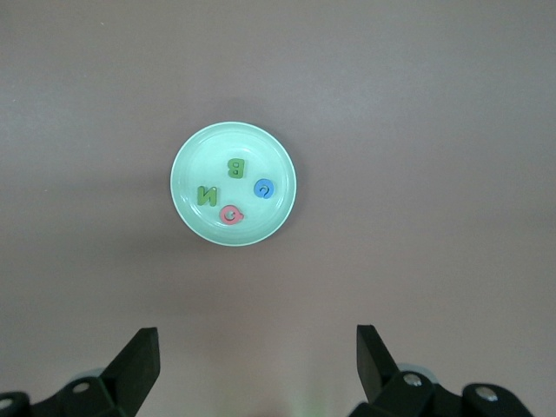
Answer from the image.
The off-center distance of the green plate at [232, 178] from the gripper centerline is 63 millimetres to the left.
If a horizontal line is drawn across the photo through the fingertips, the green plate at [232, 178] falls above it.
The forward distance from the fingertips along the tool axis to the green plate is 397 millimetres.
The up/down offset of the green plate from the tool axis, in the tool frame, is 66 millimetres up.
